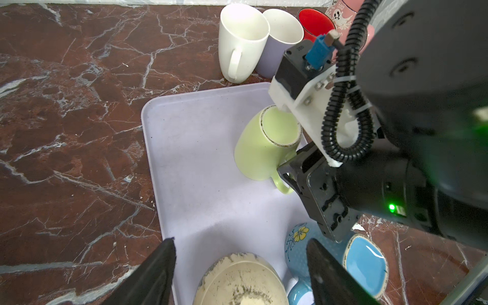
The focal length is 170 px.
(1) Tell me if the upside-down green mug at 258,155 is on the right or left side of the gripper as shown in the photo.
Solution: right
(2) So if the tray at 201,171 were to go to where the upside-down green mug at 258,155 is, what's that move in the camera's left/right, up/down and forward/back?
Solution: right 8.7 centimeters, up 2.5 centimeters, back 5.0 centimeters
